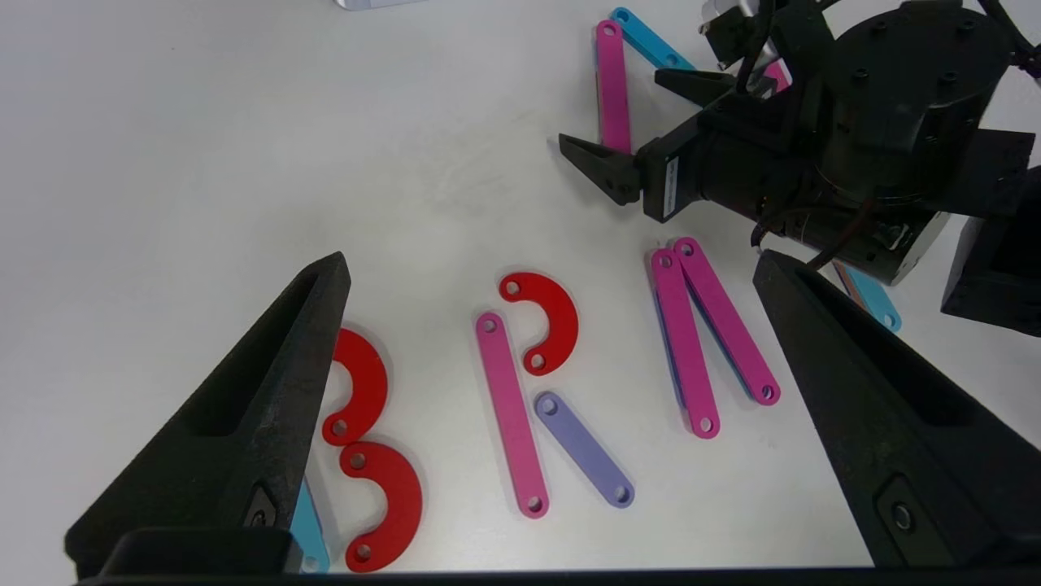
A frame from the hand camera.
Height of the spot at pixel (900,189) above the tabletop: 163 millimeters
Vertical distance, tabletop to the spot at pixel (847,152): 164 millimeters
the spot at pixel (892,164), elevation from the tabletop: 172 millimeters
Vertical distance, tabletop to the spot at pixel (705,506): 0 millimeters
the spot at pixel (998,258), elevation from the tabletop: 159 millimeters
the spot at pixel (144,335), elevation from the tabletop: 0 millimeters
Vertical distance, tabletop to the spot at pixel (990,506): 280 millimeters
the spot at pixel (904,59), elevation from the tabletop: 187 millimeters
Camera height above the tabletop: 336 millimeters
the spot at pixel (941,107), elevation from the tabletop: 193 millimeters
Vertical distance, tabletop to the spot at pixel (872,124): 179 millimeters
